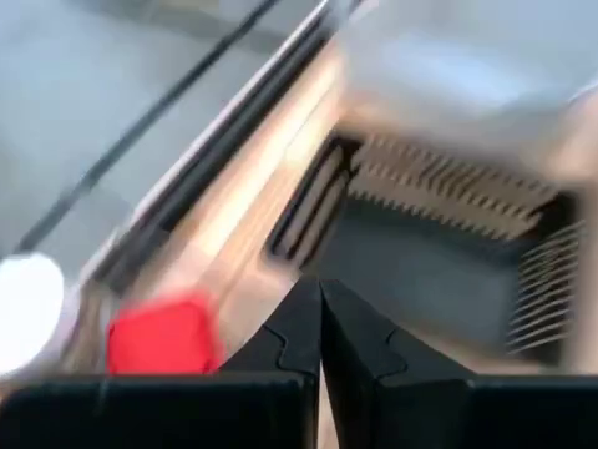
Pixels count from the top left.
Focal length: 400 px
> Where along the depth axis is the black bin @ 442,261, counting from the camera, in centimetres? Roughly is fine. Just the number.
27
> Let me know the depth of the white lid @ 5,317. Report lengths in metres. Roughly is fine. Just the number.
0.15
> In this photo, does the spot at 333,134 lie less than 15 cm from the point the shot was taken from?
nope
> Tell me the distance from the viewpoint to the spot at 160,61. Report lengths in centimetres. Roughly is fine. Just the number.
185
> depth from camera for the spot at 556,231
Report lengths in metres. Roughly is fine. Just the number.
0.23
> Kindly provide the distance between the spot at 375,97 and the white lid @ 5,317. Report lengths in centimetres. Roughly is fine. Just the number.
29
